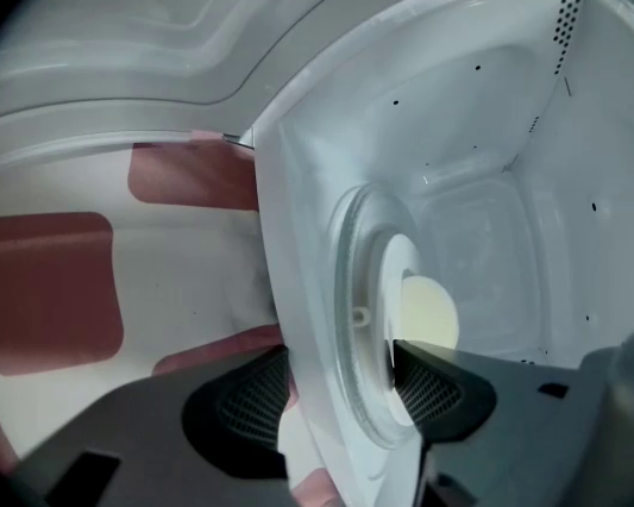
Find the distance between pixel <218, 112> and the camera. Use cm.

Approximately 7.4 cm.

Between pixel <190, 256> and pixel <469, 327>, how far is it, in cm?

Approximately 35.0 cm.

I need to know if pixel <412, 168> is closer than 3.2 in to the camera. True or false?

False.

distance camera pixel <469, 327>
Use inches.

Approximately 8.4 in.

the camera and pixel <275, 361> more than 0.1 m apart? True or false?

False.

